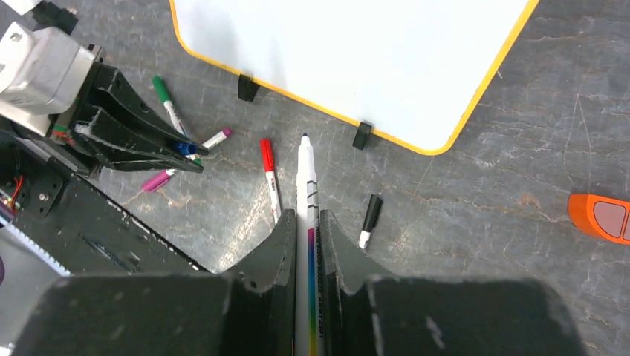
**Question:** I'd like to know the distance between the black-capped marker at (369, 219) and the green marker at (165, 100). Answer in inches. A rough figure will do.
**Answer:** The distance of the black-capped marker at (369, 219) from the green marker at (165, 100) is about 12 in.

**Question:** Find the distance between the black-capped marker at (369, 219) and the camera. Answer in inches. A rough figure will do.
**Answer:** The distance from the camera to the black-capped marker at (369, 219) is 14 in.

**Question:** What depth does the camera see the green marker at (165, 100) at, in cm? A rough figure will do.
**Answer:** The distance from the camera to the green marker at (165, 100) is 41 cm.

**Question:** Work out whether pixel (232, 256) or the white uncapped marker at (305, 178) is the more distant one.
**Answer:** Out of pixel (232, 256) and the white uncapped marker at (305, 178), the one further from the camera is pixel (232, 256).

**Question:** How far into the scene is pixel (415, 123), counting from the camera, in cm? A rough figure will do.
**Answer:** Looking through the camera, pixel (415, 123) is about 31 cm away.

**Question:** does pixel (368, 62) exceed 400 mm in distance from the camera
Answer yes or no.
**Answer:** no

